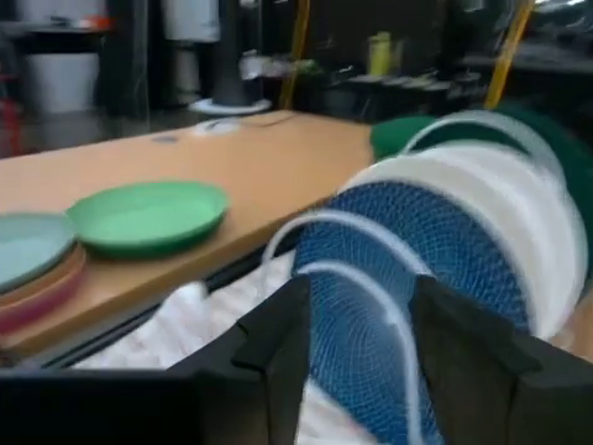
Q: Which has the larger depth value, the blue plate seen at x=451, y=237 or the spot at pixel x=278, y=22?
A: The spot at pixel x=278, y=22
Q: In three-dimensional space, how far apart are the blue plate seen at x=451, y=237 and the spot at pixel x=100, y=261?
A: 50.3cm
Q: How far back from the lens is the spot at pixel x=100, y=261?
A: 58.8cm
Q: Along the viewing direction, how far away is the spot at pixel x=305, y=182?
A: 93.7cm
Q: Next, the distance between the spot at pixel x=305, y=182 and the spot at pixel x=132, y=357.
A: 60.6cm
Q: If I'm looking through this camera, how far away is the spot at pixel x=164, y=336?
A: 43.0cm
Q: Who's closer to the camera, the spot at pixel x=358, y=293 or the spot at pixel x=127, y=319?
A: The spot at pixel x=358, y=293
